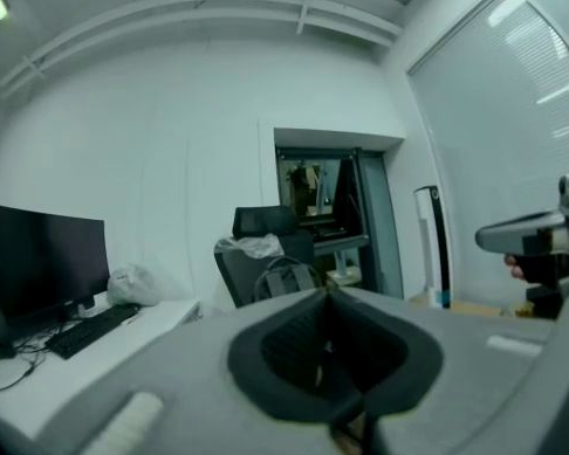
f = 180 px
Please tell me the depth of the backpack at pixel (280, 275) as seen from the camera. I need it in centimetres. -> 73.3cm
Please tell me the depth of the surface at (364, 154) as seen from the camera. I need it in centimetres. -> 164.7cm
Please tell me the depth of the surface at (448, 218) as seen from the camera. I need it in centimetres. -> 106.9cm
